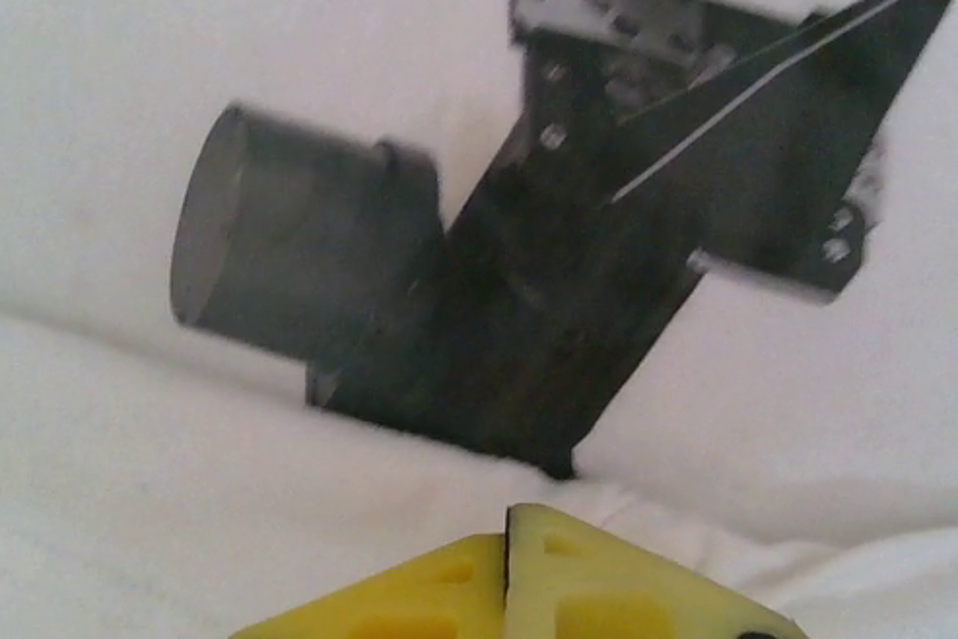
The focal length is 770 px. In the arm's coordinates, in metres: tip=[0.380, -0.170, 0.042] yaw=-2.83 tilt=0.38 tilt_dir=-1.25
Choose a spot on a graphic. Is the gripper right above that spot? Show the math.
Graphic: at (547, 247)
Spot straight below the gripper: (510, 472)
Error right in the image ≈ 0.006 m
Error up in the image ≈ 0.036 m
Image right, in the arm's axes = (cos(yaw), sin(yaw)) = (cos(-2.83), sin(-2.83)) = (-0.952, -0.307)
Image up, in the arm's axes = (-sin(yaw), cos(yaw)) = (0.307, -0.952)
Move = error right × image right + error up × image up = 0.006 × (-0.952, -0.307) + 0.036 × (0.307, -0.952) = (0.005, -0.036) m
New position = tip + move = (0.380, -0.170) + (0.005, -0.036) = (0.385, -0.206) m
Distance to move = √(0.005² + (-0.036)²) = 0.036 m
Lined up (within 0.02 m)? 0.036 ≥ 0.02, so no
